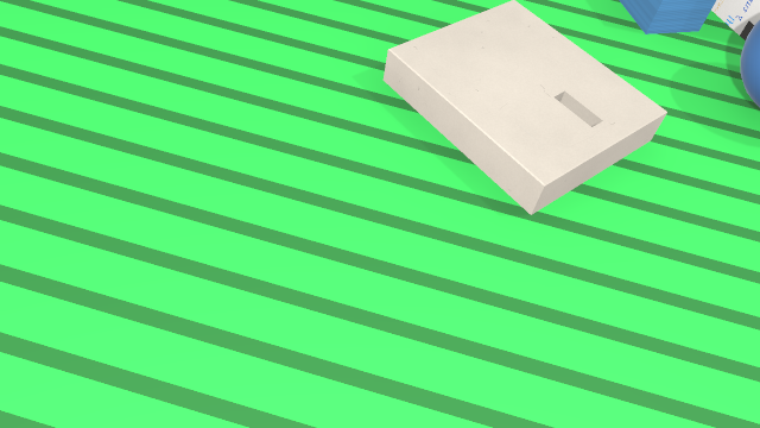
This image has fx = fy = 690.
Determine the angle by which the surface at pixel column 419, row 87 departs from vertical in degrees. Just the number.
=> 1
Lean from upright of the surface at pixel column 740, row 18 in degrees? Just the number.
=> 0
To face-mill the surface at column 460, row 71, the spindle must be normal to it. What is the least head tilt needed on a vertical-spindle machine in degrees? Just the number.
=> 0
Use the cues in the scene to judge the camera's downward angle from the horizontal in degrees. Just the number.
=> 50
